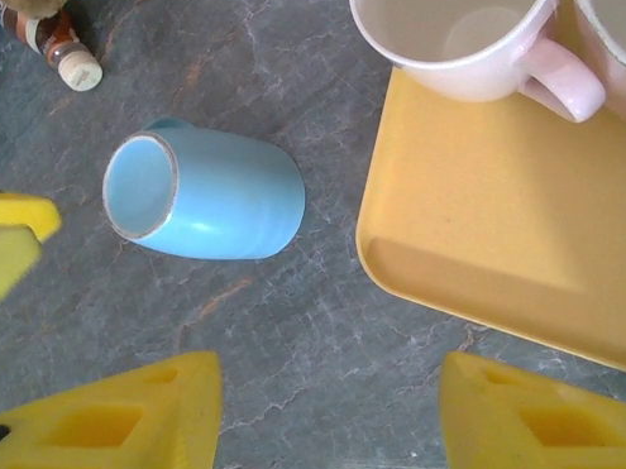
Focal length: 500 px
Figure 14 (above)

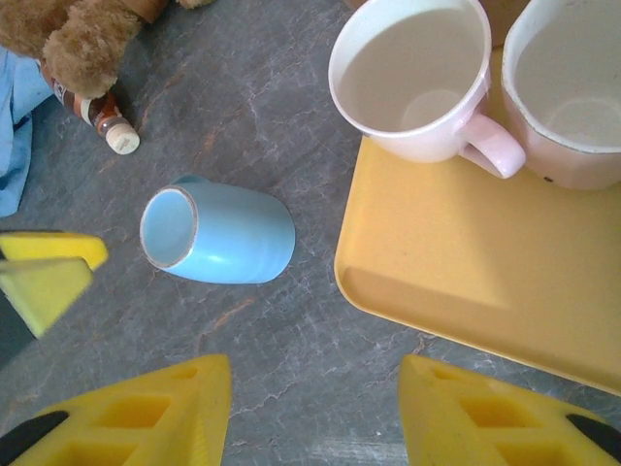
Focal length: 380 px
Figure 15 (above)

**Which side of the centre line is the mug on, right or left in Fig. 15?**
left

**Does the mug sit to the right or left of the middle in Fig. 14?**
left

